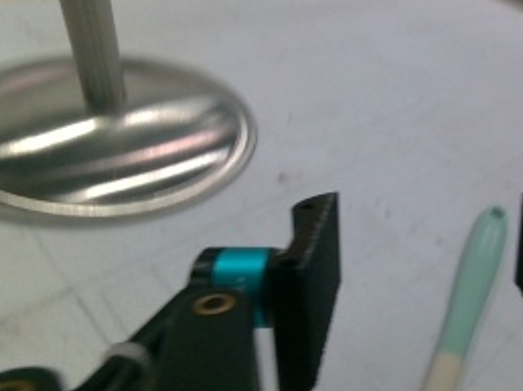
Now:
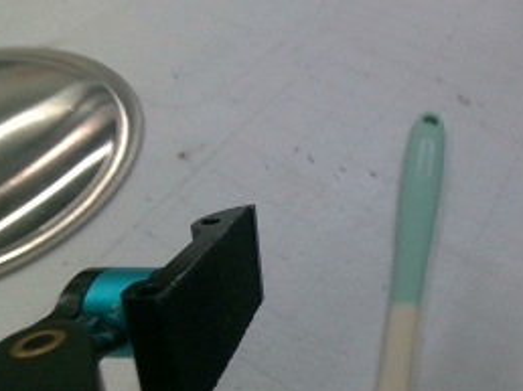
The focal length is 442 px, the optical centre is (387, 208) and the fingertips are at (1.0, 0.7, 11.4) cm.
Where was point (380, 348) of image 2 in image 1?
[420, 388]
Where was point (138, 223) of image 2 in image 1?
[232, 218]
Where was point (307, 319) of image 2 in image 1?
[359, 341]
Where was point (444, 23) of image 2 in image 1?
[521, 142]
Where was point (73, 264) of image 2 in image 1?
[170, 234]
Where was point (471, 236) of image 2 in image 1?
[517, 318]
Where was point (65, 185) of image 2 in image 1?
[187, 170]
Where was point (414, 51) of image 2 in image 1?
[491, 156]
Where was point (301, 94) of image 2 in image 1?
[389, 161]
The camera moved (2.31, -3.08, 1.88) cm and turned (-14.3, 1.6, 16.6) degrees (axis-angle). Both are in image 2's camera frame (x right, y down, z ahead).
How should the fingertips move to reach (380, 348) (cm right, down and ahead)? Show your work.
Match in image 1: (420, 388)
Lens distortion: small
Corrected for the turn = (420, 388) rotated by (14.3, -1.6, -16.6) degrees = (438, 256)
Disparity in y = 256 - 348 = -92 px
Pixels from centre = 256 - 208 = 48 px
Depth = (focal length * move down - pixels from centre * move ahead) / disparity = (442 * (-3.08) - 48 * 1.88) / (-92) = (-1361.36 - 90.24) / (-92) = -1451.6 / (-92) = 15.8 cm
Right of the camera = (x - centre x) * depth / focal length = (380 - 387) * 15.8 / 442 = -0.3 cm
Down from the camera = (y - centre y) * depth / focal length = (348 - 208) * 15.8 / 442 = 5.0 cm
Offset = (right, down, depth) - fingertips = (-0.3, 5.0, 15.8) - (1.0, 0.7, 11.4) = (-1.3, 4.3, 4.4) cm
Between the fingers? no
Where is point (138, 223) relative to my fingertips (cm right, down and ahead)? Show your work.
Match in image 1: (232, 218)
Lens distortion: small
Corrected for the turn = (232, 218) rotated by (14.3, -1.6, -16.6) degrees = (209, 155)
Disparity in x = 209 - 138 = 71 px
Pixels from centre = 209 - 387 = -178 px
Depth = (focal length * move right - pixels from centre * move ahead) / disparity = (442 * 2.31 - (-178) * 1.88) / 71 = (1021.02 - (-334.64)) / 71 = 1355.66 / 71 = 19.1 cm
Right of the camera = (x - centre x) * depth / focal length = (138 - 387) * 19.1 / 442 = -10.8 cm
Down from the camera = (y - centre y) * depth / focal length = (223 - 208) * 19.1 / 442 = 0.6 cm
Offset = (right, down, depth) - fingertips = (-10.8, 0.6, 19.1) - (1.0, 0.7, 11.4) = (-11.8, -0.1, 7.7) cm
Between the fingers? no
